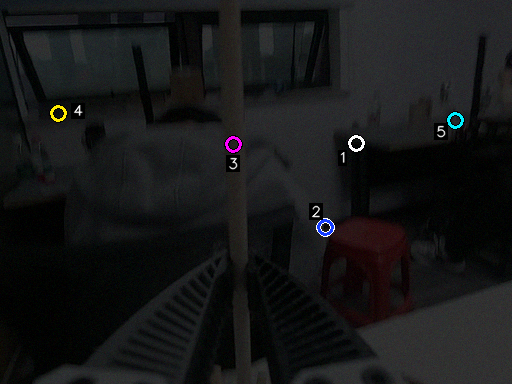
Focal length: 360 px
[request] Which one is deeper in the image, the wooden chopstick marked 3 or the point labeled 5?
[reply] The point labeled 5 is further.
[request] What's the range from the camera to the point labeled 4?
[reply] The depth is 1.36 m.
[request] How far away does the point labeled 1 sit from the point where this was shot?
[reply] It's about 1.50 m away.
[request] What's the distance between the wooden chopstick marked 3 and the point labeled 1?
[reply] Around 1.47 m, point to point.
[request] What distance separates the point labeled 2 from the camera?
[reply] Roughly 1.66 m from the viewpoint.
